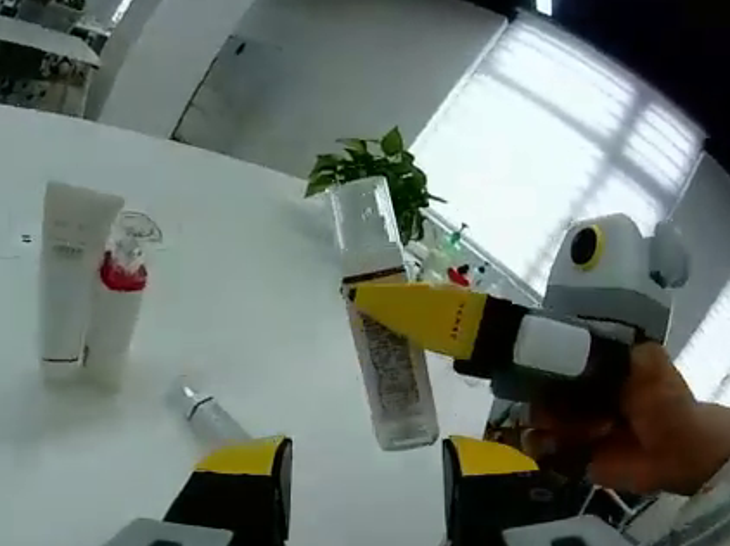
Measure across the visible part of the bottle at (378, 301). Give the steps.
True size ≈ 11.5 cm
Endpoints: (353, 182), (409, 448)
Size in pixels = sqrt((409 - 353)^2 + (448 - 182)^2) = 272 px
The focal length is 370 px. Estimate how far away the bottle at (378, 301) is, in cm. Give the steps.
Depth = focal length * true size / size in pixels = 370 * 11.5 / 272 = 15.6 cm
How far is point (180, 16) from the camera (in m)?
1.781
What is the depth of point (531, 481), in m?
0.075
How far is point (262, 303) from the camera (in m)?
0.575
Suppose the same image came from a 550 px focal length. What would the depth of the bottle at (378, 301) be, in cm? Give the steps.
Depth = focal length * true size / size in pixels = 550 * 11.5 / 272 = 23.3 cm
